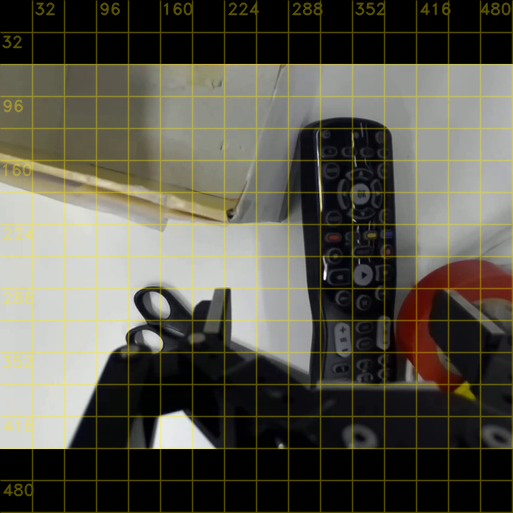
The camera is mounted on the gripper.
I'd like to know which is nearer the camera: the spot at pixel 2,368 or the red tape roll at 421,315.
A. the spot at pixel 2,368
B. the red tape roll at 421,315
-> B. the red tape roll at 421,315
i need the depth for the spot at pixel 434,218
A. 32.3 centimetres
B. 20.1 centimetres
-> B. 20.1 centimetres
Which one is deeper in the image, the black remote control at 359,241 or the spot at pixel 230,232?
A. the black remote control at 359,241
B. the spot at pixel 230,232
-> B. the spot at pixel 230,232
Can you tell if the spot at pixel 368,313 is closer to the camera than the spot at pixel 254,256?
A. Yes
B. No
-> A. Yes
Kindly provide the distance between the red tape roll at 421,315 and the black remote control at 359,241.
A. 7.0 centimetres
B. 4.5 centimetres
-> B. 4.5 centimetres
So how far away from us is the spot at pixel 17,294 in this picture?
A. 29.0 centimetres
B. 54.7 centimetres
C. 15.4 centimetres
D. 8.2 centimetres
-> A. 29.0 centimetres
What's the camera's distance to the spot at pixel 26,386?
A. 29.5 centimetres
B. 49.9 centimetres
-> A. 29.5 centimetres
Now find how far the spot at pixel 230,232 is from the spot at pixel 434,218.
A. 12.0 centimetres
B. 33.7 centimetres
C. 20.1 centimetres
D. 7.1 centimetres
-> A. 12.0 centimetres
